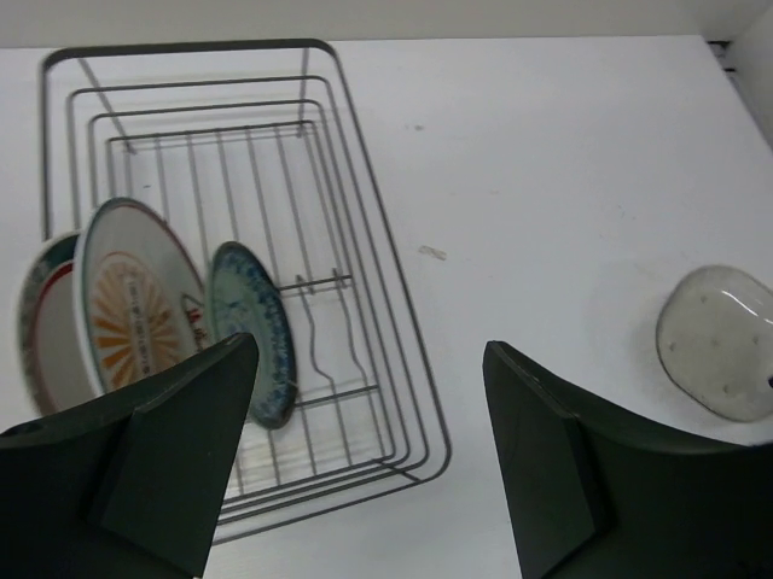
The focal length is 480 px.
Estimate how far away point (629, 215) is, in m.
0.582
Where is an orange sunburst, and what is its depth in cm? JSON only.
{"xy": [135, 337], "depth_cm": 31.5}
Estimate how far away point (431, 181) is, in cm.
54.7
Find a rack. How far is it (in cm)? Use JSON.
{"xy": [234, 138], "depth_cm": 52.0}
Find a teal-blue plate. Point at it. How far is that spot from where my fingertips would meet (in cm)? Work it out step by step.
Where the fingertips would meet: pixel (367, 346), depth ≈ 14.9 cm
Teal-blue plate: pixel (243, 298), depth ≈ 39.0 cm
Forward = object depth - fingertip depth = 39.0 - 14.9 = 24.1 cm
Right of the fingertips ≈ -11.2 cm
Down from the fingertips ≈ -1.3 cm
Straight-line distance = √(forward² + right² + down²) = √(24.1² + (-11.2)² + (-1.3)²) = 26.6 cm
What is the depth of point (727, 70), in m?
0.763
